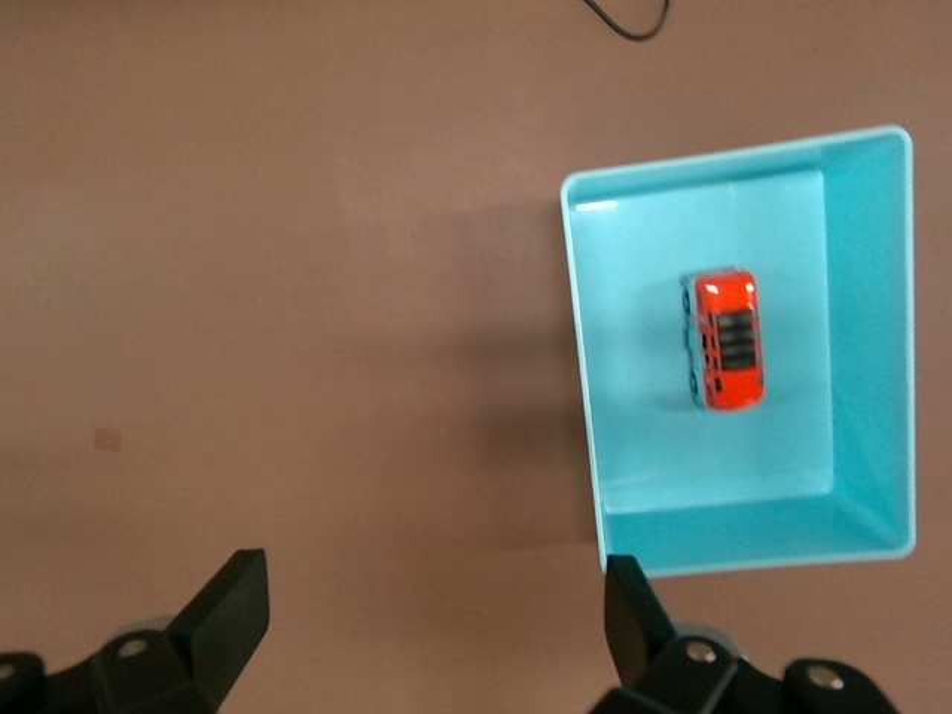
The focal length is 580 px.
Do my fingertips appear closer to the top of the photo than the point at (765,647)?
Yes.

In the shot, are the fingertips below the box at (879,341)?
Yes.

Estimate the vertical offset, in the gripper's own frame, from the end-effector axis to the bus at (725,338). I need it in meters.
In the tool frame, the vertical correction needed to align with the bus at (725,338) is 0.041 m up.

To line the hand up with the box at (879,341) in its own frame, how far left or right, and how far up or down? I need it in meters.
The gripper should go 0.331 m to the right and 0.040 m up.

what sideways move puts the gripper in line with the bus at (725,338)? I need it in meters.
0.213 m to the right, roughly.

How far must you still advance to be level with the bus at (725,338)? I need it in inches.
Looks like 12.1 in.

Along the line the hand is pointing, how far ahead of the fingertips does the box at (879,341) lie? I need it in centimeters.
Approximately 29.2 cm.

